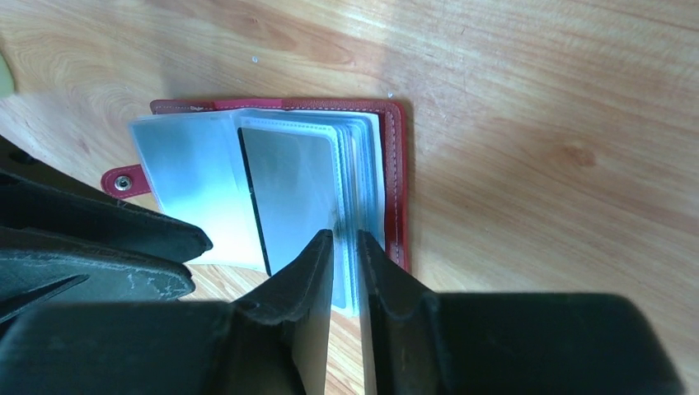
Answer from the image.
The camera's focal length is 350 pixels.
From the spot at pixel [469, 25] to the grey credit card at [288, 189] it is 9.6 centimeters.
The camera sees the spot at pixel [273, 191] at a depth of 16.5 centimeters.
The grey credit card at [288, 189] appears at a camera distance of 15.9 centimeters.
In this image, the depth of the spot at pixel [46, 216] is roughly 14.0 centimeters.
